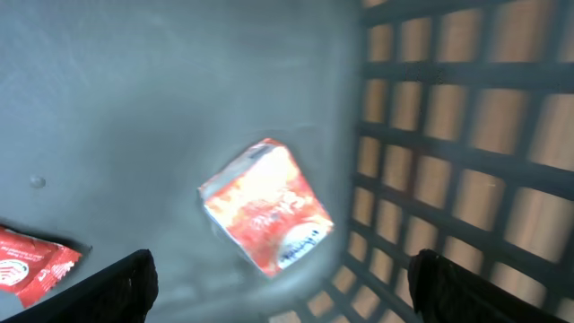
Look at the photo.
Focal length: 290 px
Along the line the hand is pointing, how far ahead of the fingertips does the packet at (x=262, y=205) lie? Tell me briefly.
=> Around 6.4 cm to go.
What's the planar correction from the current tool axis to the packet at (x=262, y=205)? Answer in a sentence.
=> The gripper should go 1.3 cm left and 2.0 cm down.
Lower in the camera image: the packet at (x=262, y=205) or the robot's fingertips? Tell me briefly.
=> In the camera image, the robot's fingertips appear lower than the packet at (x=262, y=205).
